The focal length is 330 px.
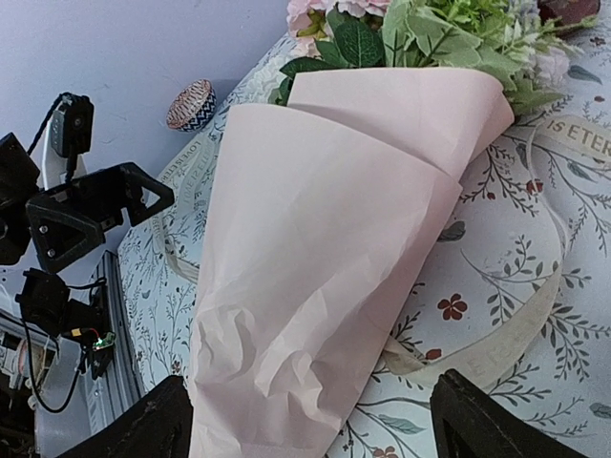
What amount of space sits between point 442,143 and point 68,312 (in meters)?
0.55

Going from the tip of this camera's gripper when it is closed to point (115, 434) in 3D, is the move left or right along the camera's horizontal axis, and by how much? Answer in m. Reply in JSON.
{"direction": "left", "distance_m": 0.047}

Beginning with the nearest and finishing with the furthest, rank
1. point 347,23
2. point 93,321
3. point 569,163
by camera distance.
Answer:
point 569,163
point 347,23
point 93,321

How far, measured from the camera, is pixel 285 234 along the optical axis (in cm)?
14.2

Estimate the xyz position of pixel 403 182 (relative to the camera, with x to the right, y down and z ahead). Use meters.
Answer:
(0.041, -0.019, 0.135)

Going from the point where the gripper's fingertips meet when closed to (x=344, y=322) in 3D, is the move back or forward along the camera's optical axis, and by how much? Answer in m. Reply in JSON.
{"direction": "forward", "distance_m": 0.051}

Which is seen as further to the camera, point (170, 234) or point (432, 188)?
point (170, 234)

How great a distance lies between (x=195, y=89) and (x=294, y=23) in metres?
0.39

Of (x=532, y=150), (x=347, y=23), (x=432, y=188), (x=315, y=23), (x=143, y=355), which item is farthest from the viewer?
(x=143, y=355)

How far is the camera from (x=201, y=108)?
21.45 inches

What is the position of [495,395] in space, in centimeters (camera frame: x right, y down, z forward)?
(9.7, 8.7, 13.3)

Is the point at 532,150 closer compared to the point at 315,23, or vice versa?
the point at 532,150

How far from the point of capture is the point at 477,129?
13.7cm

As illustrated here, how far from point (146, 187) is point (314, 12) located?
0.772 ft

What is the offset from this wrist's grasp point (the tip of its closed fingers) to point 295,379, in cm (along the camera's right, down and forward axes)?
(-0.7, 2.4, 5.9)

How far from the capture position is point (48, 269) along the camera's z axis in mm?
210

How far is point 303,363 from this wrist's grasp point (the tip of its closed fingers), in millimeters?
56

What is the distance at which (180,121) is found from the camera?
569mm

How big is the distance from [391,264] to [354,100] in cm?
8.3

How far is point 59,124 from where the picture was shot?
213mm

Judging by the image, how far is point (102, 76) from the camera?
1.624 feet

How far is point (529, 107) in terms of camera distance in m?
0.16

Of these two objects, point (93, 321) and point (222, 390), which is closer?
point (222, 390)

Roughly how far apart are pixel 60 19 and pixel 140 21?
0.16 metres

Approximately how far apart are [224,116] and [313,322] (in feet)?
1.59

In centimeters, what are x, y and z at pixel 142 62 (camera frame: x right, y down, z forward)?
(-32.4, -32.5, 52.8)

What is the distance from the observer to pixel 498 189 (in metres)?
0.19
